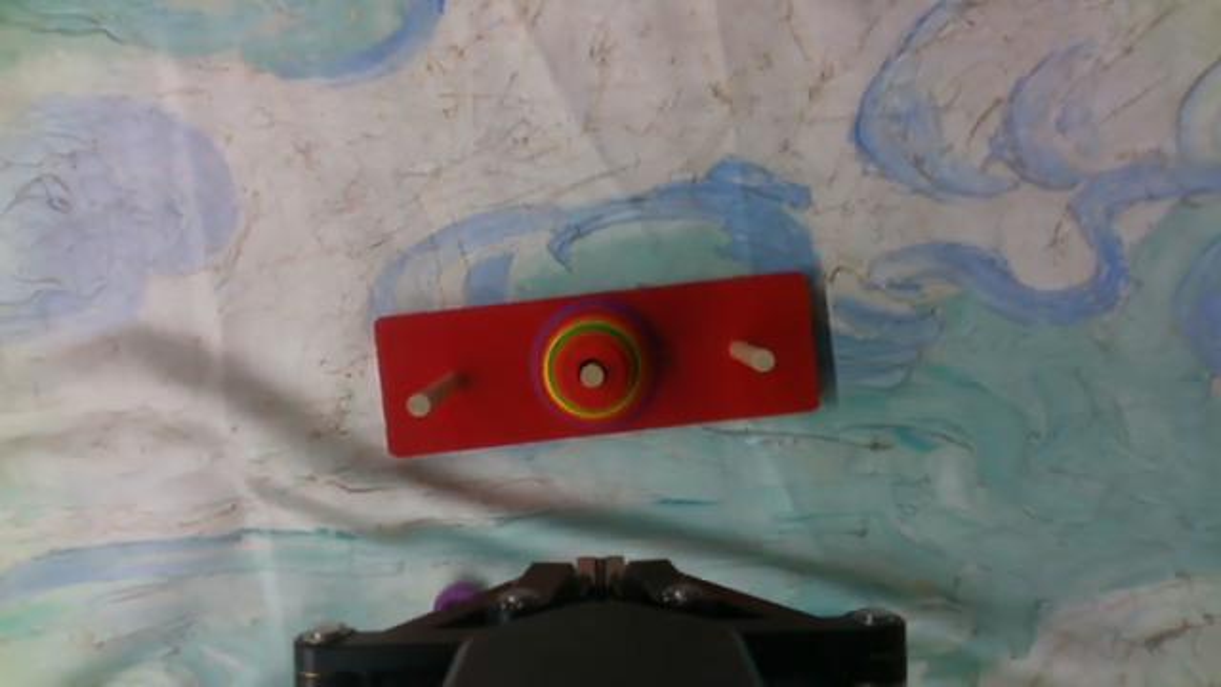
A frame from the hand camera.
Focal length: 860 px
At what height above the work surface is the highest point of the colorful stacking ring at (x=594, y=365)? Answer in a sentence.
Measured up from the work surface, the highest point of the colorful stacking ring at (x=594, y=365) is at 6.8 cm.

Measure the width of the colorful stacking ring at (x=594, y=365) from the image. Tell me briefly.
The colorful stacking ring at (x=594, y=365) is roughly 4.5 cm across.

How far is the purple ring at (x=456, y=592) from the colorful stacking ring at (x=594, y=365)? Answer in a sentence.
The distance separating the purple ring at (x=456, y=592) and the colorful stacking ring at (x=594, y=365) is roughly 13.4 cm.

